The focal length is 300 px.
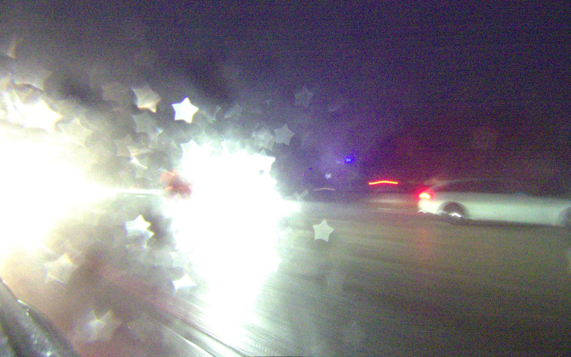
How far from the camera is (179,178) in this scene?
78.2 m

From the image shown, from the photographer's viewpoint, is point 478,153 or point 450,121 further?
point 450,121

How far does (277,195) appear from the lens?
19271mm

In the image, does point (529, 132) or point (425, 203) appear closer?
point (425, 203)

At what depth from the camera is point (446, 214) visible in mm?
9597

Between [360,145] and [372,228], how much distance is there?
42102 mm

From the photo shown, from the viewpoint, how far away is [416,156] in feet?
165

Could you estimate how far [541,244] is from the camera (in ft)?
21.1

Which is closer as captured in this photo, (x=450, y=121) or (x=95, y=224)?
(x=95, y=224)

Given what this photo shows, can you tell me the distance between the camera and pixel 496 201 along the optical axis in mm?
8722

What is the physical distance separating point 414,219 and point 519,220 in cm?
283

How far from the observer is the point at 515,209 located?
8.50 m

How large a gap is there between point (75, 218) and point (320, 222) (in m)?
10.7

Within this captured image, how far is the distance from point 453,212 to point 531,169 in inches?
1768

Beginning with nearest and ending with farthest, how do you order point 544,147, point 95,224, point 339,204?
1. point 95,224
2. point 339,204
3. point 544,147

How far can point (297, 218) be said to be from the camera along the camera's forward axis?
11.7 m

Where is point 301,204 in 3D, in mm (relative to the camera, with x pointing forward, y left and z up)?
(17588, -1221, -1567)

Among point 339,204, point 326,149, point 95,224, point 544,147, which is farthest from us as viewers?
point 326,149

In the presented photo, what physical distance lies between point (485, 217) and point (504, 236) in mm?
1679

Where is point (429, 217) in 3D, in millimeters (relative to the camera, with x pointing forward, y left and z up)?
(9924, -4980, -1280)

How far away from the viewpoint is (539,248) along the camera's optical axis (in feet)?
20.3

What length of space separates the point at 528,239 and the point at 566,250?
3.65 feet

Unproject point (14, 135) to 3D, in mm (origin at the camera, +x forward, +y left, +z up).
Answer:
(3615, 3248, 500)
